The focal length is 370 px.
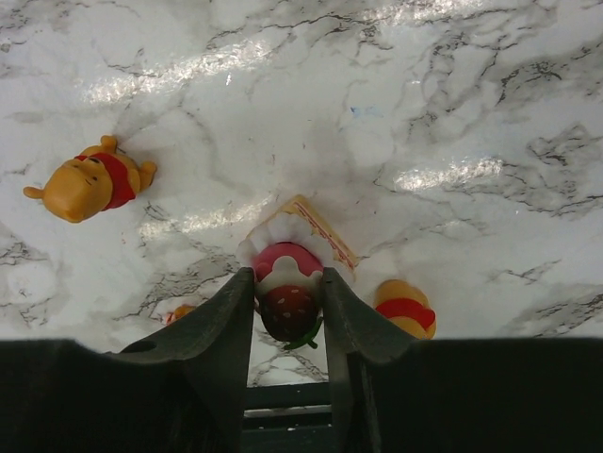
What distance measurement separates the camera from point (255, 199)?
0.189 m

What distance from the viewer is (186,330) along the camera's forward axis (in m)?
0.085

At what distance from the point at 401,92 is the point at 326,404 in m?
0.191

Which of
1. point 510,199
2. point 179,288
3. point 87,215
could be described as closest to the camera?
point 87,215

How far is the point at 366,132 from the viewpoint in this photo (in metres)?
0.172

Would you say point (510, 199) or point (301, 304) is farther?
point (510, 199)

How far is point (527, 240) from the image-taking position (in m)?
0.184

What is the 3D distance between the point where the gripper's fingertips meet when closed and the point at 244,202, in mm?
59

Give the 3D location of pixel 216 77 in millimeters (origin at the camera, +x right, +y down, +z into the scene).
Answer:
(-41, -69, 170)

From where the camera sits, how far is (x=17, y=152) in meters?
0.192

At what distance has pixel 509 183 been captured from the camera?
0.175 m

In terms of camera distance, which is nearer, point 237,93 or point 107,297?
point 237,93

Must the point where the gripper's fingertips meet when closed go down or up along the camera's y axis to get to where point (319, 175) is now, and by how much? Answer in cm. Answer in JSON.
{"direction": "up", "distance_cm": 4.6}

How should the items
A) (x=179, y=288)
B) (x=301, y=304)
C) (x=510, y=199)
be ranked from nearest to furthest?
(x=301, y=304) < (x=510, y=199) < (x=179, y=288)

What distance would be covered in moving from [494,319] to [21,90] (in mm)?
272

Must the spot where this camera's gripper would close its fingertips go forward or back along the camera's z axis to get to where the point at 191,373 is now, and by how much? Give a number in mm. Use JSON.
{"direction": "back", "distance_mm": 92}

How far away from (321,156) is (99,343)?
0.185 m

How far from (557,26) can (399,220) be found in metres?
0.103

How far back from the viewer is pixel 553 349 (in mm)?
33

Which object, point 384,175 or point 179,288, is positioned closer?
point 384,175

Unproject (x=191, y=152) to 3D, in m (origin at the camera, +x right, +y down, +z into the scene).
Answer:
(-0.056, -0.038, 0.184)

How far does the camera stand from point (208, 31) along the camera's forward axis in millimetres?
163

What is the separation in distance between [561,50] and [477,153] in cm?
5.1

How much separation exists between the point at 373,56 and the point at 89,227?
0.173 m

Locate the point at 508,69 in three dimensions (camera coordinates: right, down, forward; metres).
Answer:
(0.088, -0.068, 0.158)

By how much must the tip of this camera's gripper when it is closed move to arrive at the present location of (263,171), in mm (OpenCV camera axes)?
(-14, -48, 35)

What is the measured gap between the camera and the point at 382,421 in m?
0.044
